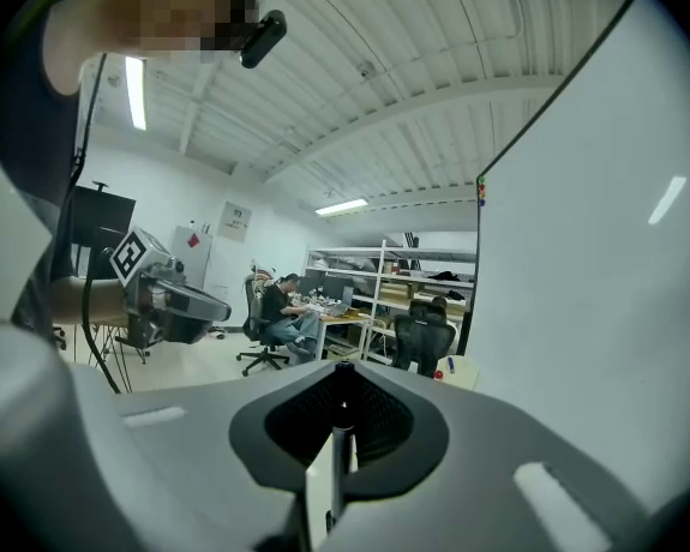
As far as I can tell, the tray near (463, 372) is fifty centimetres from the camera.
As far as I can tell, the spot at pixel (498, 196) is forty-seven centimetres from the camera.
As far as I can tell, the spot at pixel (328, 268) is three hundred seventy-two centimetres from the camera.
